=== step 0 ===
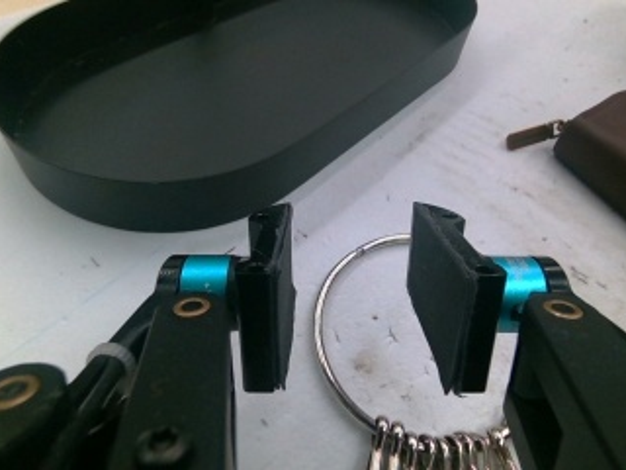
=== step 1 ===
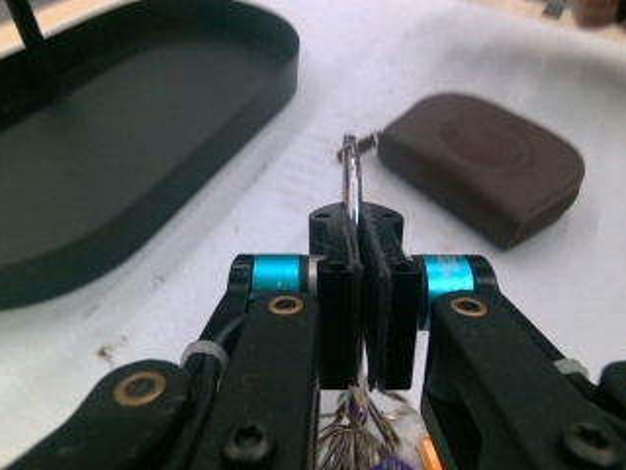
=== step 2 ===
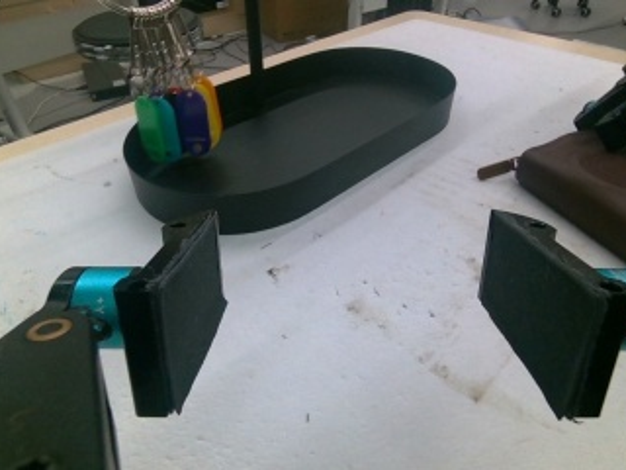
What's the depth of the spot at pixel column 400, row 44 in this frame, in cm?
53.6 cm.
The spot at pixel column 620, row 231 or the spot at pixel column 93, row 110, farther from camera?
The spot at pixel column 93, row 110.
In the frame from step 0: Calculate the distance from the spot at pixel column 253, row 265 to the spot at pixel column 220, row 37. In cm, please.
23.2 cm.
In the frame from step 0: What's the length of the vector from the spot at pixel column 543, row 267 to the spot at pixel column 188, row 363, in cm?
6.7 cm.
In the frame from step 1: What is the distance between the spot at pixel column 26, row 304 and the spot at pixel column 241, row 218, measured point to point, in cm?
10.7 cm.
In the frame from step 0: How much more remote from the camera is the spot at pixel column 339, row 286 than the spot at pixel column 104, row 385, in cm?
10.5 cm.
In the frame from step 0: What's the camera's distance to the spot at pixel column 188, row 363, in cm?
5.9 cm.
